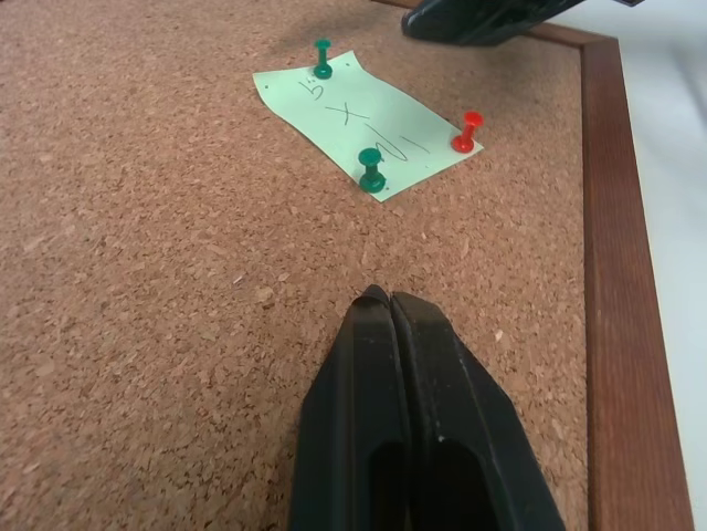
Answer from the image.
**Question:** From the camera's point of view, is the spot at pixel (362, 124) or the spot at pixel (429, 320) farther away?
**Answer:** the spot at pixel (362, 124)

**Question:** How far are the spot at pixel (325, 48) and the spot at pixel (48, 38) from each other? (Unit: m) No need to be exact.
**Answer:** 0.11 m

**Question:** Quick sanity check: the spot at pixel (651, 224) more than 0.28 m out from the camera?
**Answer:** nope

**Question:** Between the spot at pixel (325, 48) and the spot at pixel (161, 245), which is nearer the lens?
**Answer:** the spot at pixel (161, 245)

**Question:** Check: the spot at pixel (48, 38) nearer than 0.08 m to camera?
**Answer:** nope

